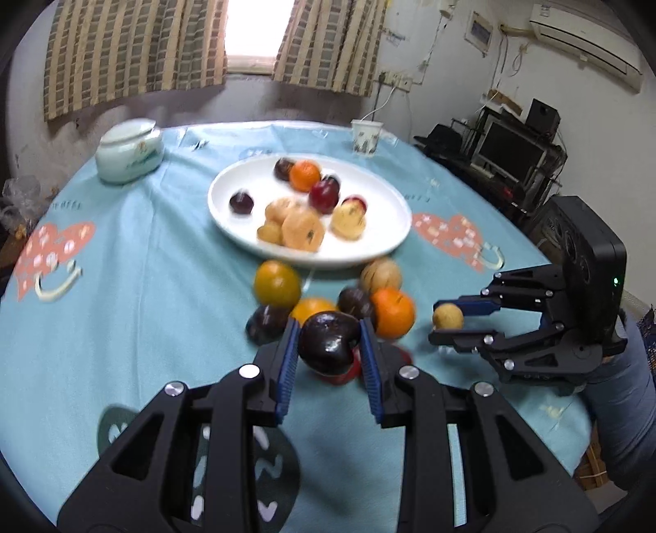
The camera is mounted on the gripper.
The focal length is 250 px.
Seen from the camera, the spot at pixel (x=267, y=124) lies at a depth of 58.7 cm.
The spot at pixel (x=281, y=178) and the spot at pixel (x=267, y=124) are 33.7 cm apart.
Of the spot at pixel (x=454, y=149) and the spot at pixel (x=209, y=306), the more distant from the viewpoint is the spot at pixel (x=454, y=149).
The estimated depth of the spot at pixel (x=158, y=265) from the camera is 20.7 cm.
